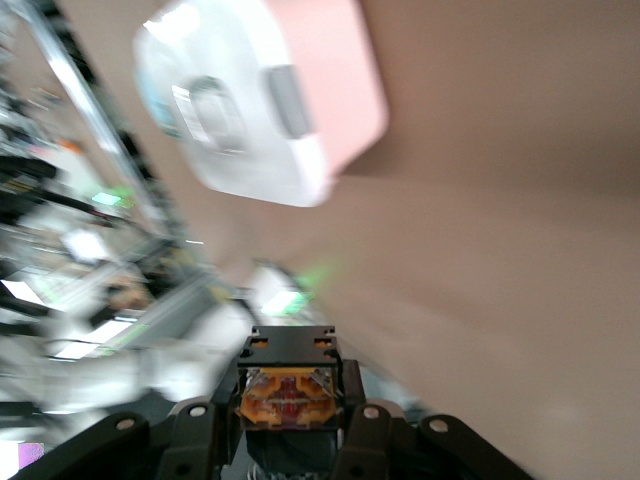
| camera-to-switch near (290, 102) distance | 35.2 cm |
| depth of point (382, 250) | 63.3 cm |
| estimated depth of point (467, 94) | 37.9 cm |
